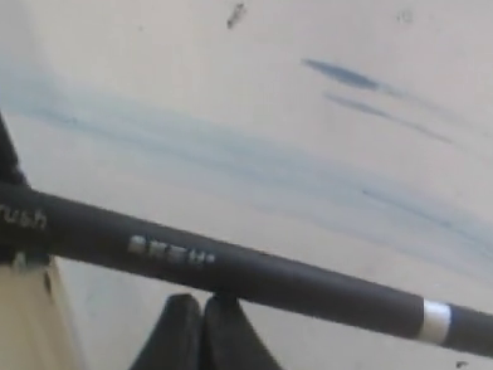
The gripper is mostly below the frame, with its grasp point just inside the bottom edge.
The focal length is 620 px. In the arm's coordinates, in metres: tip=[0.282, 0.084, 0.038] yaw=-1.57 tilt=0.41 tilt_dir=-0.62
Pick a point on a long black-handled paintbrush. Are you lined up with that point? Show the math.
Long black-handled paintbrush: pixel (167, 249)
Where the gripper would land: (163, 315)
Offset right in the image ≈ -0.009 m
Offset up in the image ≈ 0.021 m
Image right, in the arm's axes = (cos(yaw), sin(yaw)) = (cos(-1.57), sin(-1.57)) = (0.001, -1.000)
Image up, in the arm's axes = (-sin(yaw), cos(yaw)) = (1.000, 0.001)
Move = offset right × image right + offset up × image up = -0.009 × (0.001, -1.000) + 0.021 × (1.000, 0.001) = (0.021, 0.009) m
Goal = tip + move = (0.282, 0.084) + (0.021, 0.009) = (0.303, 0.093) m
Distance to move = √(0.021² + 0.009²) = 0.023 m
Lined up (within 0.02 m)? 0.023 ≥ 0.02, so no
